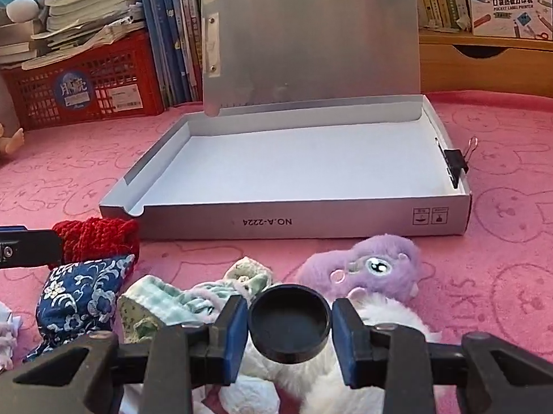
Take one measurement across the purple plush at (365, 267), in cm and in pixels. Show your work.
Actual size ≈ 6.9 cm
Edges: (302, 265), (419, 269)
Size in the image = √((419 - 302)² + (269 - 265)²) = 117 px
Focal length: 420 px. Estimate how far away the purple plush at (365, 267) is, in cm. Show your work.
Depth = focal length × actual size / size in the image = 420 × 6.9 / 117 = 24.8 cm
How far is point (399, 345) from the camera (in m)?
0.087
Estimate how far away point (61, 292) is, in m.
0.248
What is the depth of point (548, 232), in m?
0.285
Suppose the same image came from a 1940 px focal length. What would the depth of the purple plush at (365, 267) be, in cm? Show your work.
Depth = focal length × actual size / size in the image = 1940 × 6.9 / 117 = 114.4 cm
